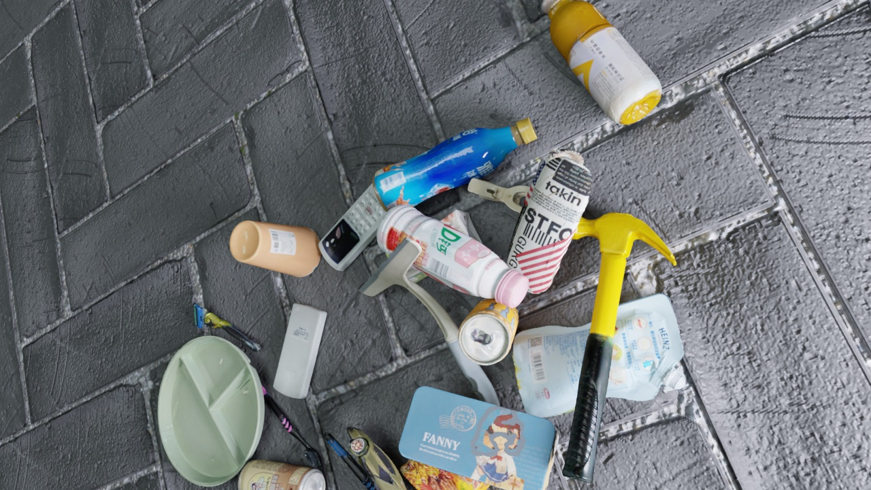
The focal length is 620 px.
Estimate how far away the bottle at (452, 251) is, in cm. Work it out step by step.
Endpoints: (381, 219), (524, 297)
Real size ≈ 19.4 cm
Apparent size = √((524 − 381)² + (297 − 219)²) = 163 px
Distance = focal length × real size ÷ apparent size = 620 × 19.4 ÷ 163 = 73.8 cm
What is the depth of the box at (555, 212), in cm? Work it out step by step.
Endpoints: (577, 152), (523, 275)
Real size ≈ 15.4 cm
Apparent size = √((577 − 523)² + (275 − 152)²) = 134 px
Distance = focal length × real size ÷ apparent size = 620 × 15.4 ÷ 134 = 71.3 cm
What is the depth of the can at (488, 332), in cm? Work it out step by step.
Endpoints: (488, 299), (488, 365)
Real size ≈ 7.6 cm
Apparent size = 365 − 299 = 66 px
Distance = focal length × real size ÷ apparent size = 620 × 7.6 ÷ 66 = 71.4 cm
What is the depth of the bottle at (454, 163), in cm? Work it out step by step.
Endpoints: (377, 194), (533, 128)
Real size ≈ 22.2 cm
Apparent size = √((533 − 377)² + (194 − 128)²) = 169 px
Distance = focal length × real size ÷ apparent size = 620 × 22.2 ÷ 169 = 81.4 cm
